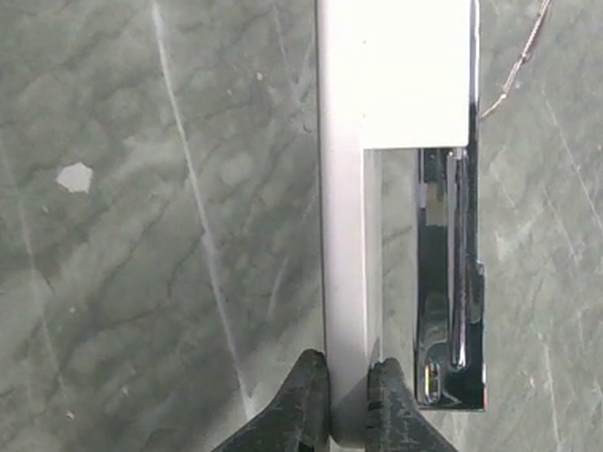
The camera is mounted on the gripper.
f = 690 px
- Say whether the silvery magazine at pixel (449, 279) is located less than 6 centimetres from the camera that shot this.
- Nope
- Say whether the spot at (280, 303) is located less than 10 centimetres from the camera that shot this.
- Nope
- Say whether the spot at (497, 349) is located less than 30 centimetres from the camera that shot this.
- Yep
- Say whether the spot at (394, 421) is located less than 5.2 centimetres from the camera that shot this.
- Nope
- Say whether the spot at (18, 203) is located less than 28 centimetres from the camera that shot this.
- Yep
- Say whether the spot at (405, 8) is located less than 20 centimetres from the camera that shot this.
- Yep
